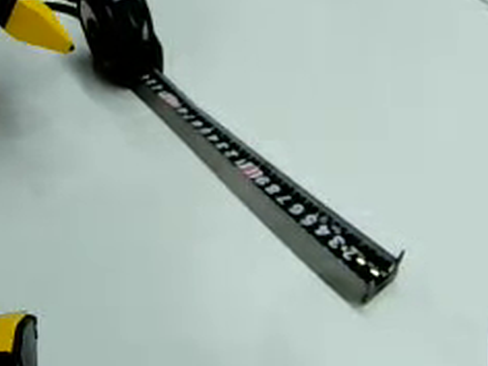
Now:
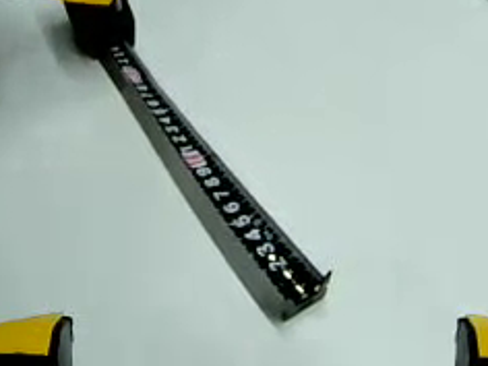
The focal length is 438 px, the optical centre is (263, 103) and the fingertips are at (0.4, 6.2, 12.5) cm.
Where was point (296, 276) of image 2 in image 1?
[369, 261]
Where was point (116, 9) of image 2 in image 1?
[142, 38]
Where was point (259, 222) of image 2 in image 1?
[325, 218]
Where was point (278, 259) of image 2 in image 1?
[350, 249]
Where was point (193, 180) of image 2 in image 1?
[255, 190]
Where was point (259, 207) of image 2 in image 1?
[322, 206]
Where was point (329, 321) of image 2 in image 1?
[403, 299]
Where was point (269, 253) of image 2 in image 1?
[341, 244]
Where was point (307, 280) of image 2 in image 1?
[380, 263]
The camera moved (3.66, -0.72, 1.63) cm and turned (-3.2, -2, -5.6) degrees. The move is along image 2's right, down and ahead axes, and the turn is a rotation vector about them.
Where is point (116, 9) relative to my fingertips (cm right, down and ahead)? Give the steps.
Match in image 1: (142, 38)
Lens distortion: too large to triangulate
Depth by eye ≈ 32.2 cm
Right of the camera ≈ -11.4 cm
Down from the camera ≈ -7.3 cm
Offset = (right, down, depth) - fingertips = (-11.4, -7.3, 32.2) - (0.4, 6.2, 12.5) = (-11.8, -13.5, 19.7) cm
Would the fingertips close on that exact spot? no
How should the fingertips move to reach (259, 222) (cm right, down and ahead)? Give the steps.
Match in image 1: (325, 218)
Lens distortion: small
Corrected for the turn = (325, 218) rotated by (3.2, 2, 5.6) degrees = (329, 199)
Parallax in x = 329 - 259 = 70 px
Pixels from centre = 329 - 263 = 66 px
Depth = (focal length · move right - pixels from centre · move ahead) / parallax = (438 · 3.66 - 66 · 1.63) / 70 = (1603.08 - 107.58) / 70 = 1495.5 / 70 = 21.4 cm
Right of the camera = (x - centre x) · depth / focal length = (259 - 263) · 21.4 / 438 = -0.2 cm
Down from the camera = (y - centre y) · depth / focal length = (222 - 103) · 21.4 / 438 = 5.8 cm
Offset = (right, down, depth) - fingertips = (-0.2, 5.8, 21.4) - (0.4, 6.2, 12.5) = (-0.6, -0.4, 8.9) cm
Would the fingertips close on that exact spot? no
